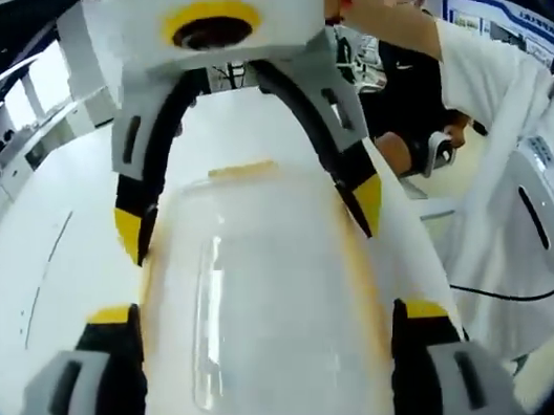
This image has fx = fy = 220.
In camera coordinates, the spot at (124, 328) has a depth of 0.065 m.
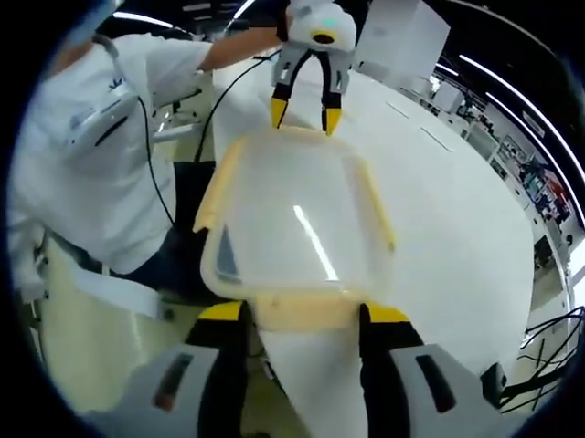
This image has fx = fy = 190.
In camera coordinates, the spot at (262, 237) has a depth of 0.144 m.
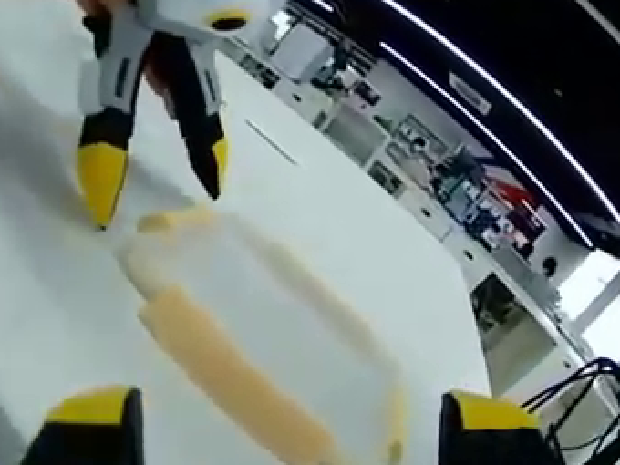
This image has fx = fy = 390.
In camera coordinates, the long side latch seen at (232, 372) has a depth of 0.185 m.
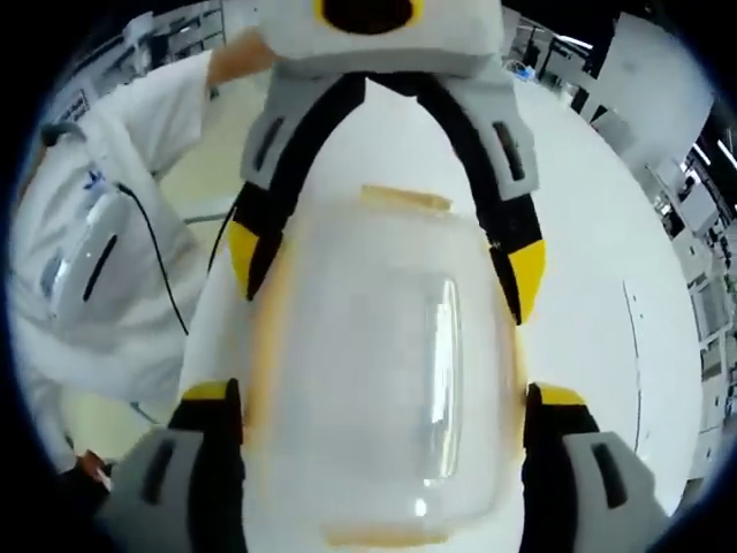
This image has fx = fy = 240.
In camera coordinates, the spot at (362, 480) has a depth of 0.136 m.
